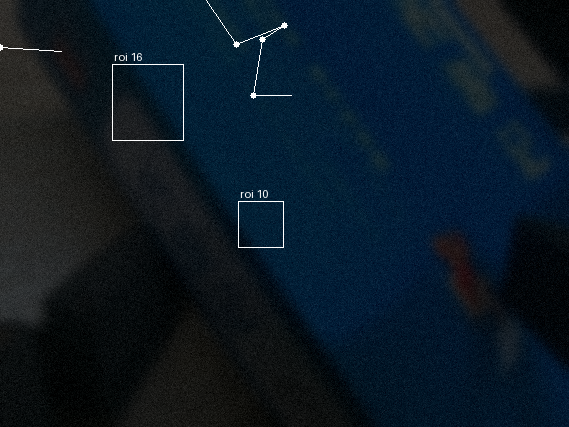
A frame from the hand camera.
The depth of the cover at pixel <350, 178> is 8.1 cm.
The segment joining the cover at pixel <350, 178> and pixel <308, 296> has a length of 2.6 cm.
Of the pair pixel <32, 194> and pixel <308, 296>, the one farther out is pixel <32, 194>.
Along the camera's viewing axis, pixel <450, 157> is 10.8 cm out.
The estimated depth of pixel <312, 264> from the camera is 6.7 cm.
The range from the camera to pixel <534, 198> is 12.8 cm.
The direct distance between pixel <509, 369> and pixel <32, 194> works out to 12.0 cm.
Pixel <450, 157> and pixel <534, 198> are 4.4 cm apart.
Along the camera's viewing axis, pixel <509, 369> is 8.2 cm out.
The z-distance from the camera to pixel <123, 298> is 6.4 cm.
